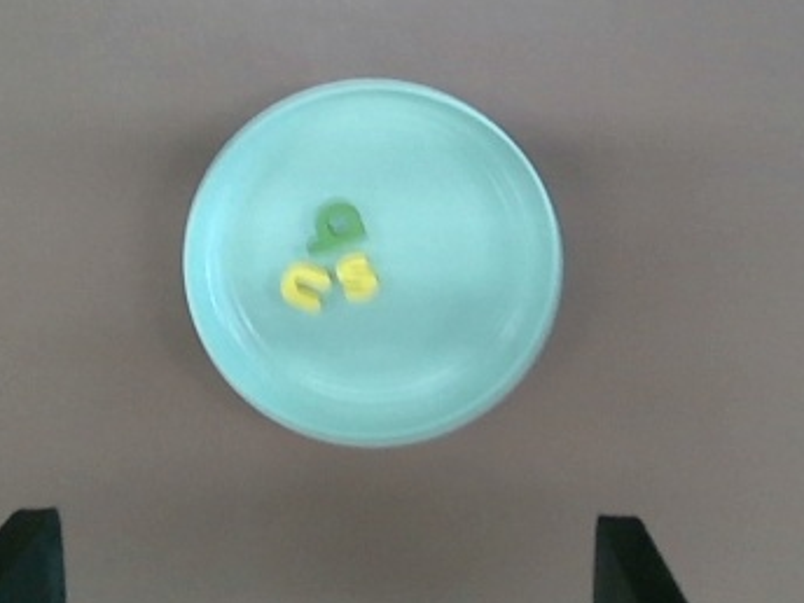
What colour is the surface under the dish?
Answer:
The surface is a brownish grey.
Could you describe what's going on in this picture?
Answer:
A round dish sits on a plain, brownish-grey surface, seen from above, with three small letter-shaped pieces resting inside it. Two dark gripper tips poke into view at the bottom corners.
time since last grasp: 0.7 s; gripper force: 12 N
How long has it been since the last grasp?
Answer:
0.7 s
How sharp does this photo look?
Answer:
Slightly blurry and soft
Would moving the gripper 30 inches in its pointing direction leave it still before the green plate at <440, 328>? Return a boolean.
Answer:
False
